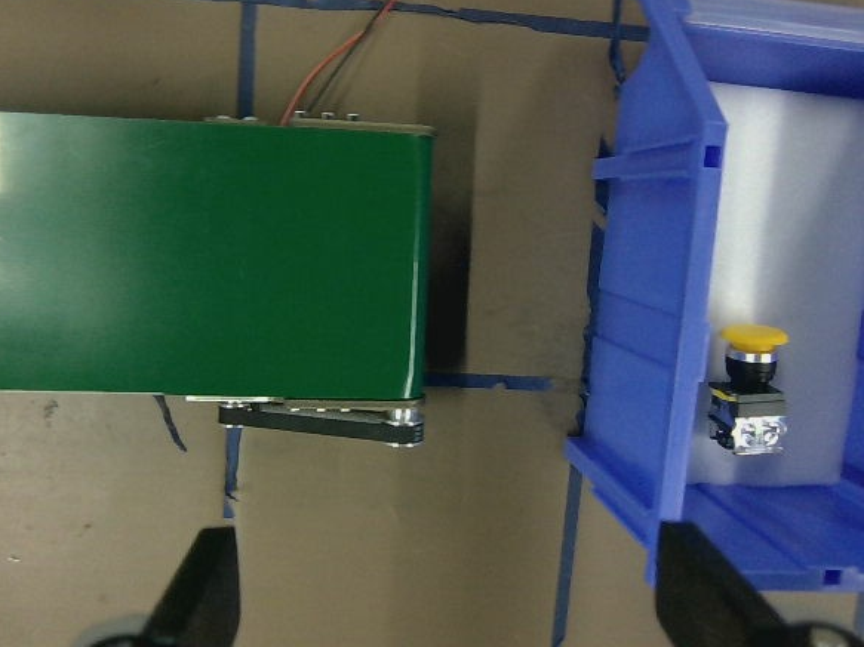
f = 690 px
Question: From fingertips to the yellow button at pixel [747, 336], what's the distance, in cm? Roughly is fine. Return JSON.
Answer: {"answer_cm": 35}

